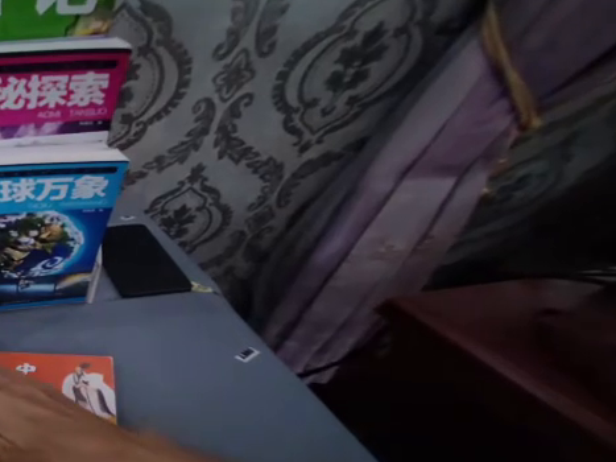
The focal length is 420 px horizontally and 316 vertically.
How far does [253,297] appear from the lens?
1165 mm

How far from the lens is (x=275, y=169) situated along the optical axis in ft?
2.995

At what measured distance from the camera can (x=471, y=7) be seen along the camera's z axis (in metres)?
0.878

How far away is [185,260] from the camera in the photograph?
0.532 meters

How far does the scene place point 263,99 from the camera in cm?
78.4

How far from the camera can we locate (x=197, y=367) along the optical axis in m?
0.374

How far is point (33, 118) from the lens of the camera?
0.270 m

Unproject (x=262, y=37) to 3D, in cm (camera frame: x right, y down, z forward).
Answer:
(-5.7, -33.0, 71.2)

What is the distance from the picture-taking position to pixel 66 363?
301 millimetres

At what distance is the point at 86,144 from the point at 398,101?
2.253 ft

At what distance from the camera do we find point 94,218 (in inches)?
12.59

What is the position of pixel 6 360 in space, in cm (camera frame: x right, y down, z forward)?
(-19.3, 12.5, 27.6)

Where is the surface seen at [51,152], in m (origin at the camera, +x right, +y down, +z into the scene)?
(-0.142, -0.082, 0.275)
